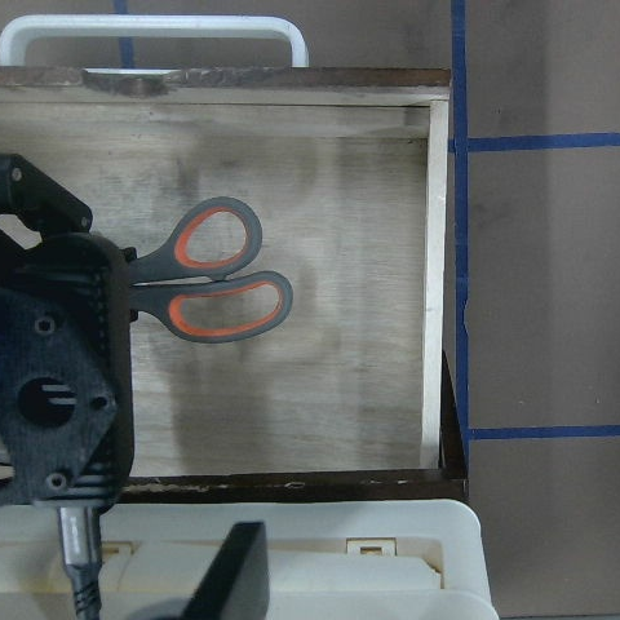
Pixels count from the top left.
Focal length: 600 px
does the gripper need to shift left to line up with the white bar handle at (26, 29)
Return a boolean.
true

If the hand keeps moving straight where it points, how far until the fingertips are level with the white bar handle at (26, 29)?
7.0 in more.

